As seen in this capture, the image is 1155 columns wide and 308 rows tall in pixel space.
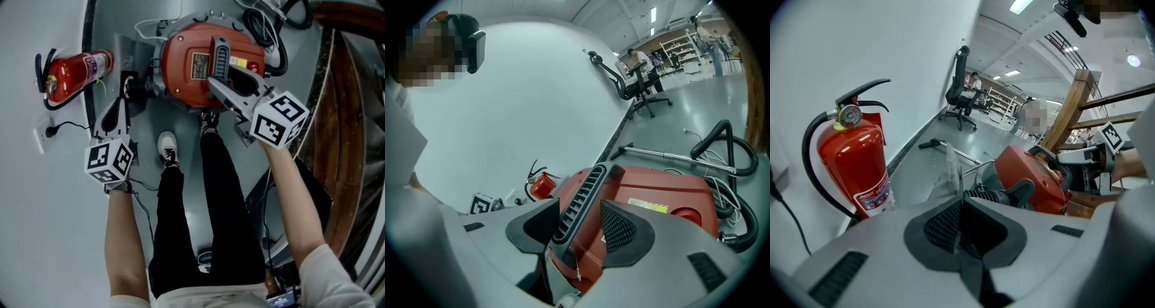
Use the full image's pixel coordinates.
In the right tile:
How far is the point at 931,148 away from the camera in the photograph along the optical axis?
0.820 metres

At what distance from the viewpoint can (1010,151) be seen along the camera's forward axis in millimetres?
210

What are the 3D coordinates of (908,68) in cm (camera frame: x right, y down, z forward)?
(-23.7, -36.9, 31.3)

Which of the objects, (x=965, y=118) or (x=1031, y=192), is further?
(x=965, y=118)

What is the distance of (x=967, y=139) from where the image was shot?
4.135 ft

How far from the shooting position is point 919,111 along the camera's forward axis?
666 millimetres

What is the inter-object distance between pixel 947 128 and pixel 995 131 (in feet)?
4.264

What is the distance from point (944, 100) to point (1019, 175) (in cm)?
193.4

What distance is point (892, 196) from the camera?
260 millimetres

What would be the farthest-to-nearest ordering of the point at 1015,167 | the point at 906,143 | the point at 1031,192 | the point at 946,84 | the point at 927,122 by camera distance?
the point at 946,84, the point at 927,122, the point at 906,143, the point at 1015,167, the point at 1031,192

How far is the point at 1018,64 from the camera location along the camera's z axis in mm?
2665

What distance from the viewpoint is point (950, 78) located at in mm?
1418

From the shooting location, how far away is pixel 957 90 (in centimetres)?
116.5

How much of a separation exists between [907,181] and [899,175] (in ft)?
0.205

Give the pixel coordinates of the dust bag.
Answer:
(946, 174)

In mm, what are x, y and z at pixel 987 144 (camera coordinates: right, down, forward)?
(349, -134, 1372)

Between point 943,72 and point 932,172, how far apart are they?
103.1 centimetres

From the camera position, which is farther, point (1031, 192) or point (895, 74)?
point (895, 74)
